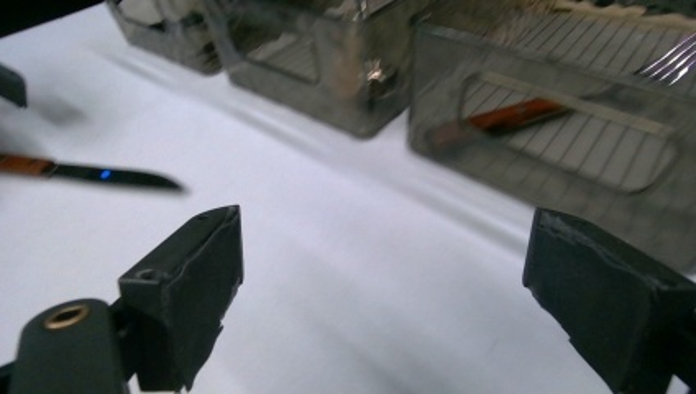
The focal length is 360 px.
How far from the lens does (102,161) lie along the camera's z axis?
24.6 cm

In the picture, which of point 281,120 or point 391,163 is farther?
point 281,120

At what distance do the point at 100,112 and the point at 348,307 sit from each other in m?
0.271

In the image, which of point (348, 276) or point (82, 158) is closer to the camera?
point (348, 276)

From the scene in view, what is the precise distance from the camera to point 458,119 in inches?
7.09

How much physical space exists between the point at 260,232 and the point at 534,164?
0.460 ft

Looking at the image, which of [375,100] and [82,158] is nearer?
[375,100]

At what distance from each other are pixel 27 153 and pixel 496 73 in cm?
32.2

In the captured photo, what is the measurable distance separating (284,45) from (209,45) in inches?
2.75

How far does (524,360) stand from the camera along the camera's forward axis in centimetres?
13.6

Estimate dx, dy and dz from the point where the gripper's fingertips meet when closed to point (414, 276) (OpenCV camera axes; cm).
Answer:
(2.2, 3.0, 5.2)

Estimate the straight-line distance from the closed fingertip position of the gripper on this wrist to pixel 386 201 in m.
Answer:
0.085

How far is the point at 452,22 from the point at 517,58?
6.8 cm

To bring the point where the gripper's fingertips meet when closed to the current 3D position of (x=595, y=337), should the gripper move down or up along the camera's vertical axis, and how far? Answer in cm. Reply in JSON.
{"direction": "down", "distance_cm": 2.2}

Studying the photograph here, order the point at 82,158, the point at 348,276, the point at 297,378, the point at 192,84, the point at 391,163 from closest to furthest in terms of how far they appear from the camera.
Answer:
the point at 297,378 < the point at 348,276 < the point at 391,163 < the point at 82,158 < the point at 192,84

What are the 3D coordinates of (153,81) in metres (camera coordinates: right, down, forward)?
(-0.174, -0.104, 0.319)

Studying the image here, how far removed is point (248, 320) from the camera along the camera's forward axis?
6.20 inches

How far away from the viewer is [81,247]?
196 millimetres

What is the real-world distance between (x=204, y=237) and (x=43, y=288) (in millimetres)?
167

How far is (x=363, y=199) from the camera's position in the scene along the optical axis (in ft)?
0.653

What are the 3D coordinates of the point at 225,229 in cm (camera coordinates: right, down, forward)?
(-2.8, 0.7, 8.3)

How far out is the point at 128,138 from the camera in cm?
26.2

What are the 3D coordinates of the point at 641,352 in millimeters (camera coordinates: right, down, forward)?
(52, 27, 63)

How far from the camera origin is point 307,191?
207 mm

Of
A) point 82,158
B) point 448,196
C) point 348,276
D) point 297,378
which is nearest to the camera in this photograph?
point 297,378

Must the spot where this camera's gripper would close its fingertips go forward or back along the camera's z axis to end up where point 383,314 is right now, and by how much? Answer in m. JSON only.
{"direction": "forward", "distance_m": 0.041}

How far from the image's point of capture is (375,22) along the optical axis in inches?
7.15
